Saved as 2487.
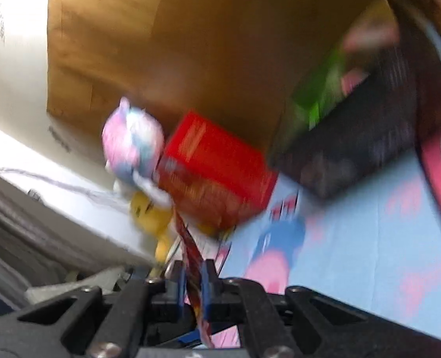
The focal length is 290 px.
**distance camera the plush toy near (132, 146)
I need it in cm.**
52.3 centimetres.

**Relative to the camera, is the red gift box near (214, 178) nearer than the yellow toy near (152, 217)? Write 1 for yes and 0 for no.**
1

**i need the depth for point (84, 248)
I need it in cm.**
104.3 centimetres.

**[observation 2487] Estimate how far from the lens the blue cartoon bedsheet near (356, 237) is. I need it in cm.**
24.4 centimetres.

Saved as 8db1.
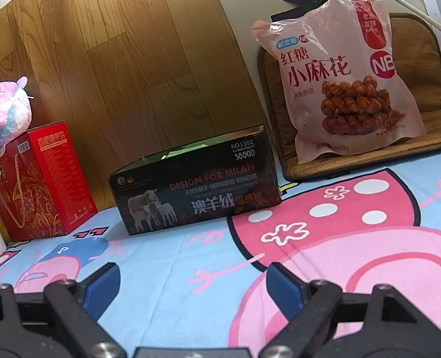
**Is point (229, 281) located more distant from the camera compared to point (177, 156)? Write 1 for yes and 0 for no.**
0

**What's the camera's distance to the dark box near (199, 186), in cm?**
33.6 centimetres.

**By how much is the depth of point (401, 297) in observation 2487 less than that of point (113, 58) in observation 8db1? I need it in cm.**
32.3 centimetres.

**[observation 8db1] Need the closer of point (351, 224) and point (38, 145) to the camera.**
Point (351, 224).

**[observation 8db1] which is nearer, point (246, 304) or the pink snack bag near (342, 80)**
Point (246, 304).

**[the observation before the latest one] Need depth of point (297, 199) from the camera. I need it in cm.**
40.1 centimetres.

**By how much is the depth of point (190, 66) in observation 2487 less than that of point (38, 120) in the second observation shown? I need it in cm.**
7.9 centimetres.

